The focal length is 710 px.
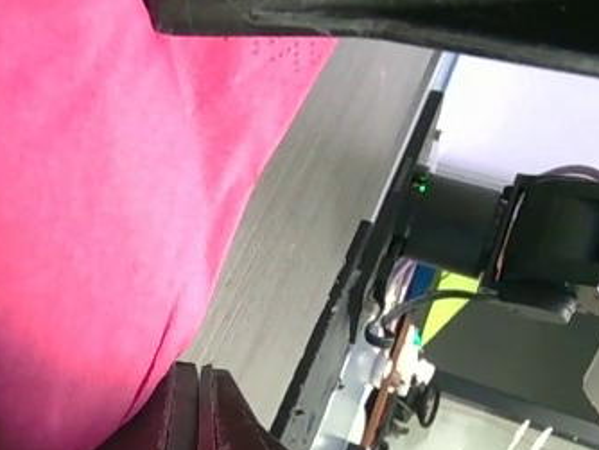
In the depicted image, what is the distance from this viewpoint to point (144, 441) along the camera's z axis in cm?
9.5

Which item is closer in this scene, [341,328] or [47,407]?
[47,407]

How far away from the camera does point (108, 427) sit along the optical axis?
3.88 inches

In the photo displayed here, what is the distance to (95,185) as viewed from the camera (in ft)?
0.260

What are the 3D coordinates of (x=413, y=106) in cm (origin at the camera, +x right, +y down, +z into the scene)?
(7.2, -7.5, 47.6)

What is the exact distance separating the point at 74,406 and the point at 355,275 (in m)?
0.348

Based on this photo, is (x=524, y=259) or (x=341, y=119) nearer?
(x=341, y=119)

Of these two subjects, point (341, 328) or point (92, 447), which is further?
point (341, 328)

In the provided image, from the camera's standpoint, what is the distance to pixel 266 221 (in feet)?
0.639

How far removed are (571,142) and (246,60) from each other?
0.727 metres

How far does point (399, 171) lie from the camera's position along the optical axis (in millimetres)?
472

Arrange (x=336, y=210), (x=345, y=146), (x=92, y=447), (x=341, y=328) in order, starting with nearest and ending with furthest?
(x=92, y=447) → (x=345, y=146) → (x=336, y=210) → (x=341, y=328)

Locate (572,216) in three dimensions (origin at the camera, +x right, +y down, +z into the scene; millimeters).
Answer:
(162, -4, 446)

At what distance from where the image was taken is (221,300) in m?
0.173

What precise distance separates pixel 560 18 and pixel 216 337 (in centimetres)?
11.1

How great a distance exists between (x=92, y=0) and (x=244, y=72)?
49 millimetres

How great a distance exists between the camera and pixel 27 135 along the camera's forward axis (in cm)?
6.6

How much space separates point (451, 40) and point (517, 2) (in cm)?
1.1

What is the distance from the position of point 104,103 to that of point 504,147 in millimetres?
771

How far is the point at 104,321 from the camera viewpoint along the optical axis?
8.8 centimetres

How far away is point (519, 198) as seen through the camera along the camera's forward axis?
47.1 cm

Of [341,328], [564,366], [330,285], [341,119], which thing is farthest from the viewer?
[564,366]

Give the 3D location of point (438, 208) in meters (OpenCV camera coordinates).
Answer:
(0.089, -0.009, 0.477)
